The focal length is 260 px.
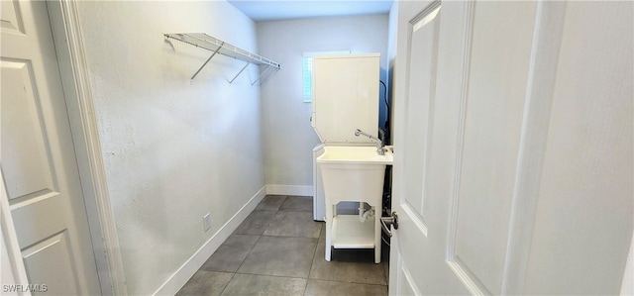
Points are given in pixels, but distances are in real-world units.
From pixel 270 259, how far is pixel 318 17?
2645 millimetres

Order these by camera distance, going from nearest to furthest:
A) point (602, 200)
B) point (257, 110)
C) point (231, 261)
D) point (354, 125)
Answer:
point (602, 200), point (231, 261), point (354, 125), point (257, 110)

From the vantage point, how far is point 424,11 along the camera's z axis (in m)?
0.66

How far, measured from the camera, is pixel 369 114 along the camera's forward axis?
255cm

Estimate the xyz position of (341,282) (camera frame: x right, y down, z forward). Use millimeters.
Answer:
(176, 978, 1879)

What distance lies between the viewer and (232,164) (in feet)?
8.57

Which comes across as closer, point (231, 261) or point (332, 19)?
point (231, 261)

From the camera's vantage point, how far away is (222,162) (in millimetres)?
2410

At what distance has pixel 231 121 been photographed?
2.59 metres

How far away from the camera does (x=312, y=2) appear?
2.55 meters

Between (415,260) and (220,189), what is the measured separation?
1.99 metres

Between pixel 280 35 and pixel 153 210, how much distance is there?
2440 mm

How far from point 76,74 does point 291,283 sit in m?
1.73

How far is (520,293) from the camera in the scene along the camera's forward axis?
392mm

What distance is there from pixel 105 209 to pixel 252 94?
207cm

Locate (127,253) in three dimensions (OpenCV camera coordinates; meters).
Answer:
(-1.03, 0.57, 1.40)

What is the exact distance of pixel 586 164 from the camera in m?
0.28

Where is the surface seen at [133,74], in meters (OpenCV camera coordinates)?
(-1.01, -0.40, 1.42)

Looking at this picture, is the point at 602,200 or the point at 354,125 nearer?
the point at 602,200

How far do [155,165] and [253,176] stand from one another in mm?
1602

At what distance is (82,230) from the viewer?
1.24m

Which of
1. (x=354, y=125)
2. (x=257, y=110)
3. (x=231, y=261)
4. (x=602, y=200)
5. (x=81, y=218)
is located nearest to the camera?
(x=602, y=200)
